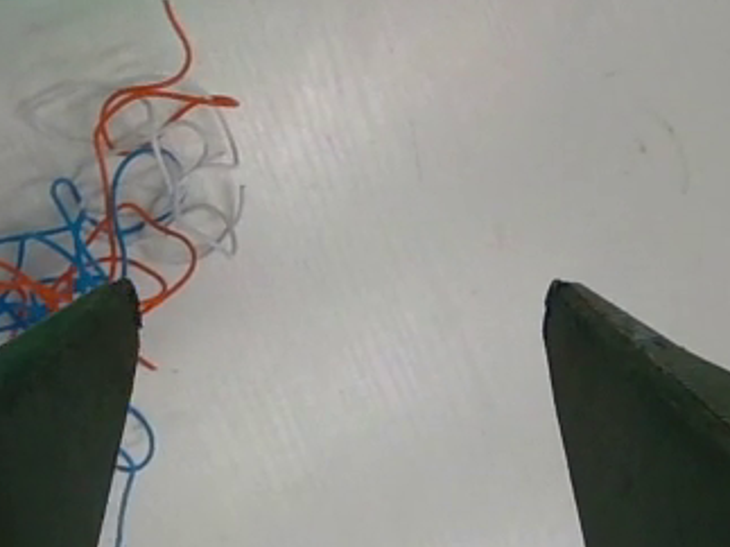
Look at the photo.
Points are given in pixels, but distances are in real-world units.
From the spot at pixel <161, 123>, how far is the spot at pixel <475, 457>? Close to 19.0 cm.
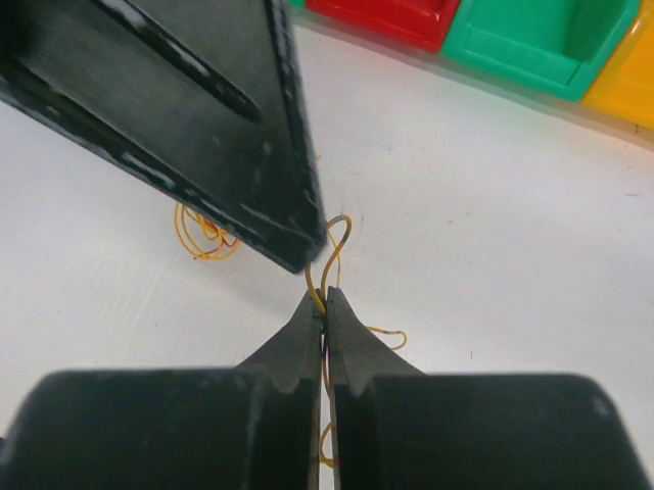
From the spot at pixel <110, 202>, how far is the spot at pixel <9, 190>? Close to 7.8 cm.
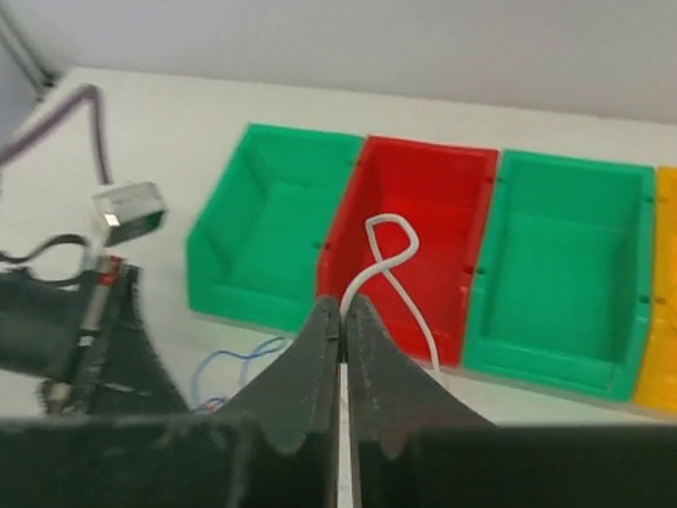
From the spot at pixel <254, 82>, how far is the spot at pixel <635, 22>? Close to 43.1 cm.
